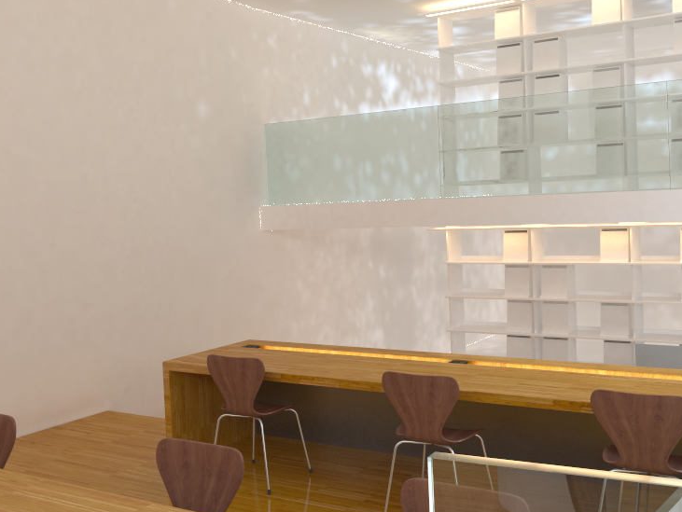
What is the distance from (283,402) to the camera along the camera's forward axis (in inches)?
208

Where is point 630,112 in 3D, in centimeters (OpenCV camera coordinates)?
(209, -104, 585)

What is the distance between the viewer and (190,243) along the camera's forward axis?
22.9ft

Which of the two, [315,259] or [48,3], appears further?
[315,259]

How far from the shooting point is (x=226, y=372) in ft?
14.4

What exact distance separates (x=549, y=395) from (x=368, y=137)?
3.97 metres

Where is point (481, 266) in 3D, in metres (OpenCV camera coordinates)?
(2.02, 0.15, 11.77)

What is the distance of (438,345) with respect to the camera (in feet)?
35.0

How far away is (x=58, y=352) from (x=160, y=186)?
155 centimetres

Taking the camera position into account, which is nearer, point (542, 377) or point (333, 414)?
point (542, 377)

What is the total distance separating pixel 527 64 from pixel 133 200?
3694 millimetres

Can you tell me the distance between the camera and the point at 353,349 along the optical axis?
4.90 m

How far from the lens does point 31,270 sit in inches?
226

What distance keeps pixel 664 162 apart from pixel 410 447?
9.05ft

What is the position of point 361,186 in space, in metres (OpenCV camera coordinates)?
(0.18, -0.61, 7.19)

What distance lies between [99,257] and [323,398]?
2183mm

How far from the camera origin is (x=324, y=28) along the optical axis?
856 cm

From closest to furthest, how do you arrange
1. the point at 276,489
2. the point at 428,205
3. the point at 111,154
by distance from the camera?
the point at 276,489, the point at 111,154, the point at 428,205

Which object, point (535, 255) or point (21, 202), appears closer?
point (21, 202)

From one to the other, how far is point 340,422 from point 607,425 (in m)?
2.11

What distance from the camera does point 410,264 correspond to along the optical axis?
1005cm

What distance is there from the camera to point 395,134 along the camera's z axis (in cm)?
696

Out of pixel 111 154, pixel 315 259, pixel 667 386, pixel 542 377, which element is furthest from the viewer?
pixel 315 259
